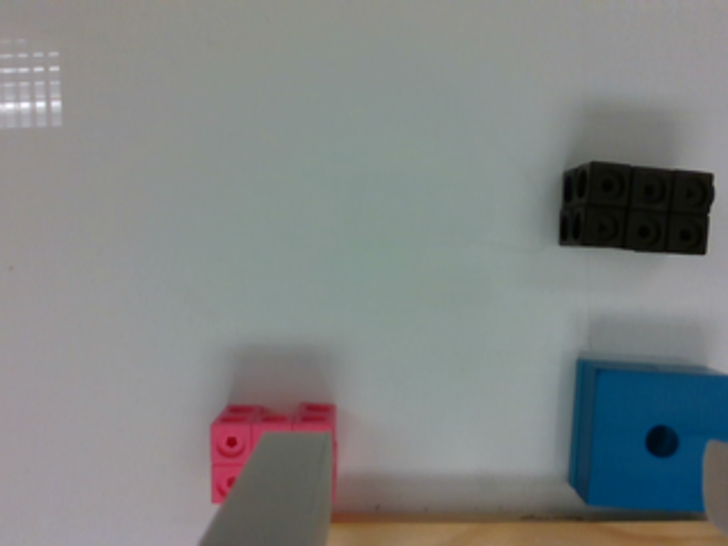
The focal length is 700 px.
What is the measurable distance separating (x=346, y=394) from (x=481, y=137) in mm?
153

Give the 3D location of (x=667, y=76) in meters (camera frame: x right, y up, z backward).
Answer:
(0.156, 0.101, -0.364)

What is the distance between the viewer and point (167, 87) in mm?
363

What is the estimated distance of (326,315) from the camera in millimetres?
370

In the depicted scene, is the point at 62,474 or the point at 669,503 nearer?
the point at 669,503

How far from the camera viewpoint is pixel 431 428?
373mm

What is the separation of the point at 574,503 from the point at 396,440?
0.331ft

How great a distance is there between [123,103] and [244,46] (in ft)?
0.226

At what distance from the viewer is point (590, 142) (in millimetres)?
366

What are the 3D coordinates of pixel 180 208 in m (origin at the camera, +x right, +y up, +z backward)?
(-0.097, 0.033, -0.366)

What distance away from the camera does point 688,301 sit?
1.217 feet

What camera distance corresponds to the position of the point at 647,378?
1.129 feet

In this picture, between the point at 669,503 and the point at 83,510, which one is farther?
the point at 83,510

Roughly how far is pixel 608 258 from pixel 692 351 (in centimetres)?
6.7

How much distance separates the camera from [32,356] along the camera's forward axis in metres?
0.370

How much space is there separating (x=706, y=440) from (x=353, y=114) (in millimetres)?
240

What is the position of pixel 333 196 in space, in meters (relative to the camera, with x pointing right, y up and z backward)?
(-0.017, 0.039, -0.366)

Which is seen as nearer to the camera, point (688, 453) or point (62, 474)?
point (688, 453)

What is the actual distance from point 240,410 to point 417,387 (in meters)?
0.094

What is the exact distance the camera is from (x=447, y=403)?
37.3cm

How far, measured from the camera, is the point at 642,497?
13.68 inches
